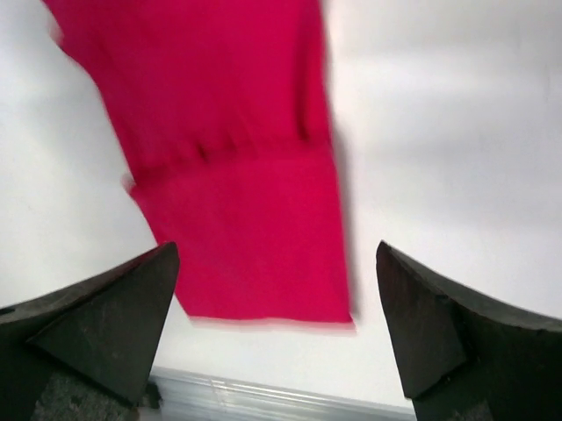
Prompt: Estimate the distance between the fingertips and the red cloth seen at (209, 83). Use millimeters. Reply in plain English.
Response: The red cloth seen at (209, 83) sits 191 millimeters from the gripper's fingertips.

